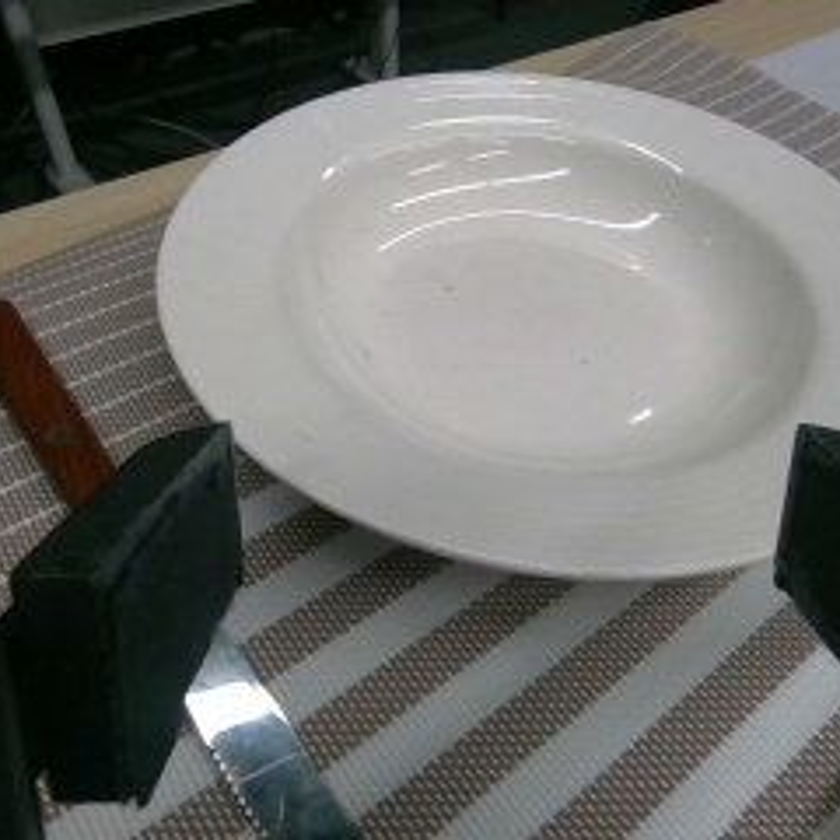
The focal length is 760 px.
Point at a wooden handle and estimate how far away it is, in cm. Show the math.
Position in the image: (40, 404)
Edges: (13, 412), (60, 382)
Size in pixels = √((60 - 13)² + (412 - 382)²) = 56 px
True size ≈ 1.4 cm
Distance = focal length · true size / size in pixels = 760 · 1.4 / 56 = 19.0 cm
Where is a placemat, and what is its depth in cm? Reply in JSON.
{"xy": [512, 705], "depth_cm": 16.0}
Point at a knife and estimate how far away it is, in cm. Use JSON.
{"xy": [278, 782], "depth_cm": 14.6}
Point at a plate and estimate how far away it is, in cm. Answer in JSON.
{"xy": [523, 295], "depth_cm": 23.7}
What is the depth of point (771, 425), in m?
0.185
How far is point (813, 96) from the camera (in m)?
0.361
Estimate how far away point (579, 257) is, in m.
0.252
